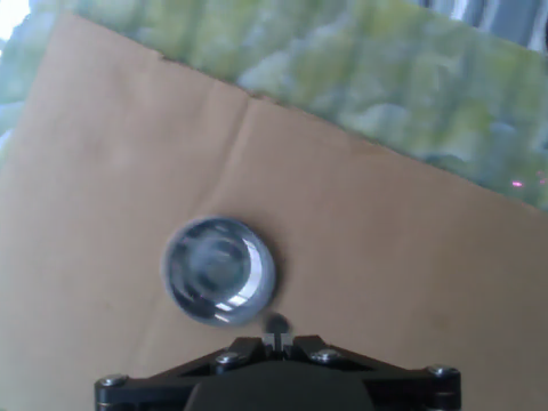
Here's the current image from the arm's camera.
- camera depth of the spot at pixel x=103, y=103 (centimetres): 37.4
- camera depth of the spot at pixel x=347, y=234 (centimetres): 38.0
- the spot at pixel x=185, y=163 to the spot at pixel x=103, y=103 straight line (centimetres): 7.2
- estimated depth of the spot at pixel x=222, y=283 (centimetres): 38.0
- est. distance the spot at pixel x=329, y=130 to the spot at pixel x=347, y=234 (centimetres): 7.8
